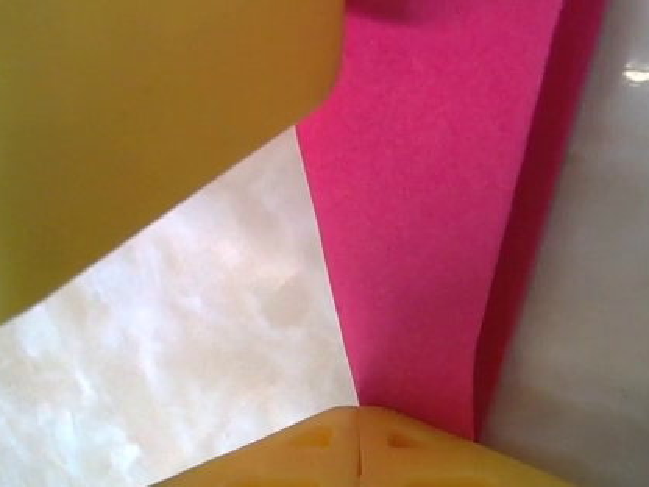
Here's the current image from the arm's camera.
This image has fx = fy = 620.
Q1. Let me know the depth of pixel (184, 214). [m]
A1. Around 0.11 m.

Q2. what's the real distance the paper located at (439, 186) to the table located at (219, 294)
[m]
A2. Around 0.05 m.

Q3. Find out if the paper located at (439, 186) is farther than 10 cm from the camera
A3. No.

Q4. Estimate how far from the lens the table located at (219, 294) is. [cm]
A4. Around 11 cm.

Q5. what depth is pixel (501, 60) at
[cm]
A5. Around 6 cm.

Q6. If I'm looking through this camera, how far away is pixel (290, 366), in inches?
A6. Around 4 in.

